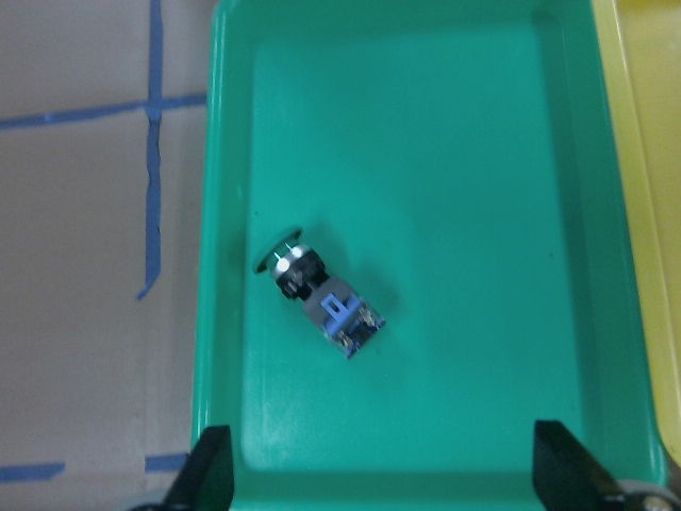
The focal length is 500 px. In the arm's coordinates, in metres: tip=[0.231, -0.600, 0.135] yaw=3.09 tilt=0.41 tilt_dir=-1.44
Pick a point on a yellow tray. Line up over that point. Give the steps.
Yellow tray: pixel (640, 31)
Where the gripper would land: (384, 419)
Gap right in the picture ≈ 0.179 m
Gap up in the picture ≈ 0.239 m
Picture right, in the arm's axes = (cos(yaw), sin(yaw)) = (cos(3.09), sin(3.09)) = (-0.999, 0.052)
Picture up, in the arm's axes = (-sin(yaw), cos(yaw)) = (-0.052, -0.999)
Move = gap right × picture right + gap up × picture up = 0.179 × (-0.999, 0.052) + 0.239 × (-0.052, -0.999) = (-0.191, -0.229) m
Target = tip + move = (0.231, -0.600) + (-0.191, -0.229) = (0.040, -0.829) m
Length of the move = √((-0.191)² + (-0.229)²) = 0.298 m
Lined up already (within 0.02 m)? 0.298 ≥ 0.02, so no
